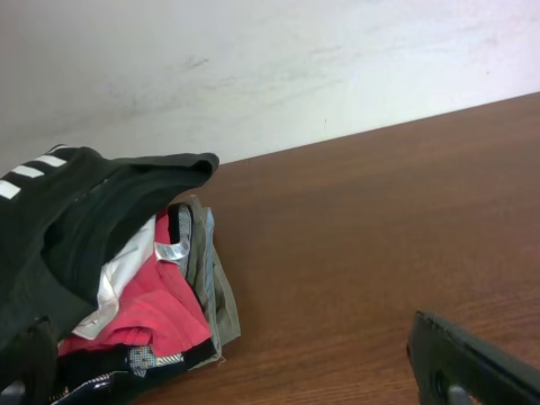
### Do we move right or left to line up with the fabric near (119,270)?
Left

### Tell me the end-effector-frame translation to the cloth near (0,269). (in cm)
Left: 17.2 centimeters, down: 8.8 centimeters, forward: 14.6 centimeters

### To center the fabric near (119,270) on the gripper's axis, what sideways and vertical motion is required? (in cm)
Left: 8.5 centimeters, down: 9.0 centimeters

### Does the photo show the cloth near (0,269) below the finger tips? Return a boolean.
False

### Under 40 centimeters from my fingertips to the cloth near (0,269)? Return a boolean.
True

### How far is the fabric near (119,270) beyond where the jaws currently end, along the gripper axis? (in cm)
14.8 centimeters

